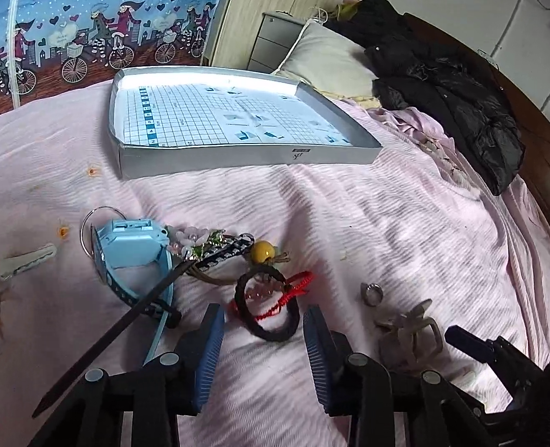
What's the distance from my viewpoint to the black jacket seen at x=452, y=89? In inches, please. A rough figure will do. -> 24 inches
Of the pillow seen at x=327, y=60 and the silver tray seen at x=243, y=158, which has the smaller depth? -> the silver tray
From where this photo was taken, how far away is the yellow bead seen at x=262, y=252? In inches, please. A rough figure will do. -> 8 inches
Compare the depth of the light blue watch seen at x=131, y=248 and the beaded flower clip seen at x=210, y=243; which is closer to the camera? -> the light blue watch
